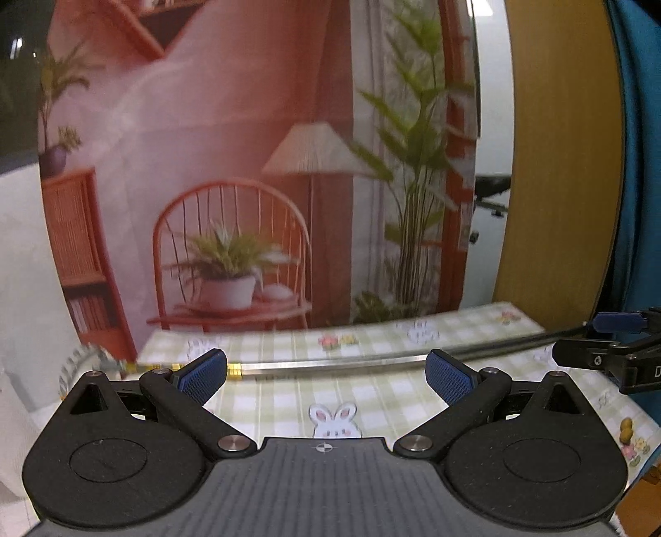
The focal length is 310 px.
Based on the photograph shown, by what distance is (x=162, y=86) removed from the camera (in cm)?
56.0

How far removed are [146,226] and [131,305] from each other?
23.4 cm

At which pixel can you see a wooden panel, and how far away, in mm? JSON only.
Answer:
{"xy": [562, 165], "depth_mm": 554}

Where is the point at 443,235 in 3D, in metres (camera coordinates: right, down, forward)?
(0.355, -0.128, 0.869)

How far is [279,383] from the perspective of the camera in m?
0.512

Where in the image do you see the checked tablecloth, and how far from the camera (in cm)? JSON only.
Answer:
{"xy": [372, 397], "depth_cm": 48.0}

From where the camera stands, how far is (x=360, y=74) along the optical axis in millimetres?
649

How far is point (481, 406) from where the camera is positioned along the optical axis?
72mm

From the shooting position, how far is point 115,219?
2.117ft

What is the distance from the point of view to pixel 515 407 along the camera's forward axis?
8.4cm

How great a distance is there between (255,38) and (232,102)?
18.1cm

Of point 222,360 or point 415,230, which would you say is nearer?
point 222,360

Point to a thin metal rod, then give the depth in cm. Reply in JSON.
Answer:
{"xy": [351, 364], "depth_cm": 53.2}

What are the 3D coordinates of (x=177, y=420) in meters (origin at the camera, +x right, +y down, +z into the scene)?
(-0.039, 0.037, 0.068)

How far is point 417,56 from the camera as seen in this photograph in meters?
0.651

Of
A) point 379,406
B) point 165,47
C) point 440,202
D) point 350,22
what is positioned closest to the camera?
point 379,406

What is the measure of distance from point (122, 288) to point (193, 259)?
0.760 ft

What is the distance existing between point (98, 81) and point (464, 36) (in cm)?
102.7

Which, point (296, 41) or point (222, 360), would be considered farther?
point (296, 41)

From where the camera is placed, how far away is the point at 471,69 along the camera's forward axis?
2.246ft
